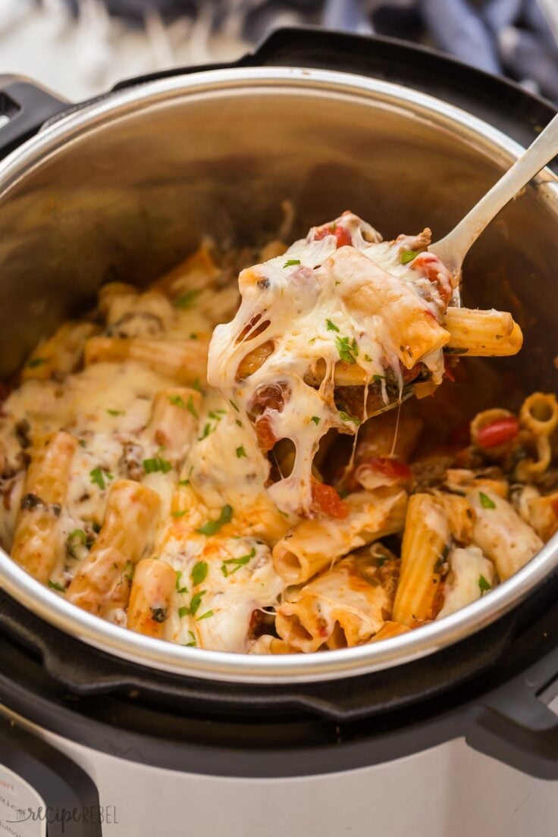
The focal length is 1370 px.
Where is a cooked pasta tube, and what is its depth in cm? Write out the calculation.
Position in the image: (43, 507)
Edge pixels: (33, 576), (61, 431)
Span in the image = sqrt((61 - 33)^2 + (576 - 431)^2) = 148 px
True span: about 5.0 cm
Depth = focal length * true span / span in the image = 1370 * 5.0 / 148 = 46.3 cm
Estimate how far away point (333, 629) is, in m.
0.422
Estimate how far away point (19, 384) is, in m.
0.516
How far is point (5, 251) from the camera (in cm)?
48.8
